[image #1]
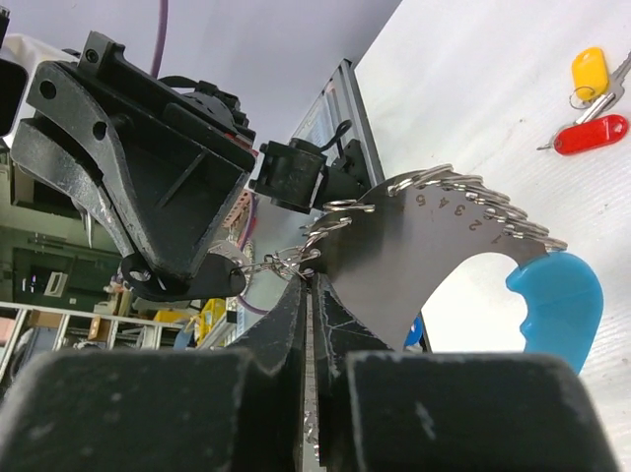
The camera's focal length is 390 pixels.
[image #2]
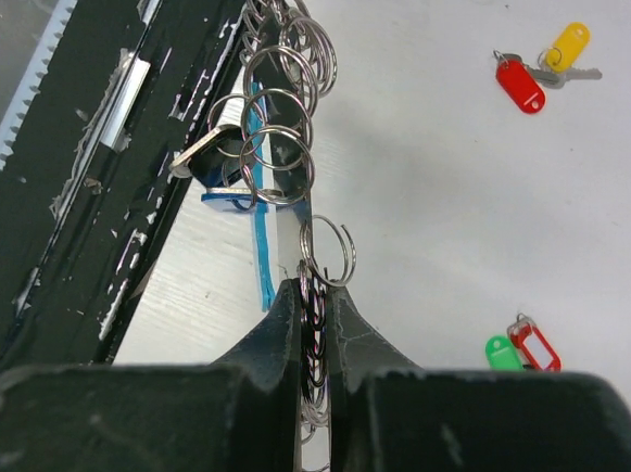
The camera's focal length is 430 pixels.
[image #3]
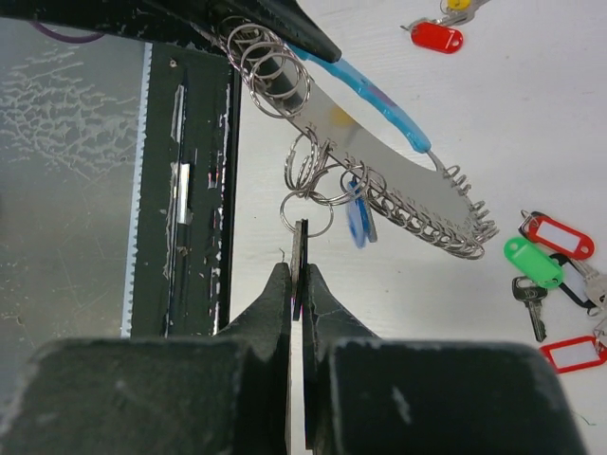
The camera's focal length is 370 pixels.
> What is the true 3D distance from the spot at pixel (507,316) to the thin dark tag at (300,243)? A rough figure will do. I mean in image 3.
0.25 m
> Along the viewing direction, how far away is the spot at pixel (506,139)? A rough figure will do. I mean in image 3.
0.32 m
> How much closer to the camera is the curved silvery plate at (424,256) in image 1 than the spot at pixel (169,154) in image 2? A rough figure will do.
0.14 m
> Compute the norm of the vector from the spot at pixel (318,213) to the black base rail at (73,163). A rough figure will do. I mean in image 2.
0.18 m
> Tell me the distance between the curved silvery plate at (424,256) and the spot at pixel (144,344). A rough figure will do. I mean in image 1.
3.89 m
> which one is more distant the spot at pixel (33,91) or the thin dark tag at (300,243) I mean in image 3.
the spot at pixel (33,91)
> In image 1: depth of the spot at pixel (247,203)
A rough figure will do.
0.97 m
